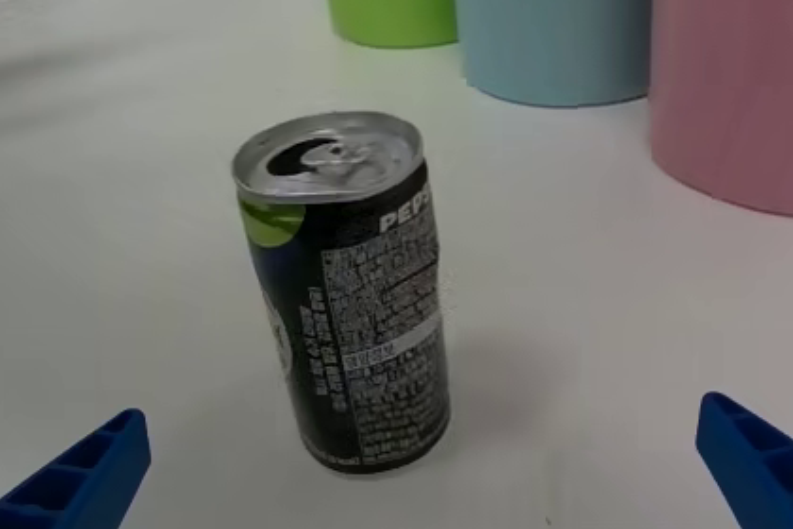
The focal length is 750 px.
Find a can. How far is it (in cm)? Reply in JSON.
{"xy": [342, 242], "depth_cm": 18.9}
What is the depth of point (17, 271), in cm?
35.7
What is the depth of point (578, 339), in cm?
28.0
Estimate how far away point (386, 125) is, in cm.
21.4
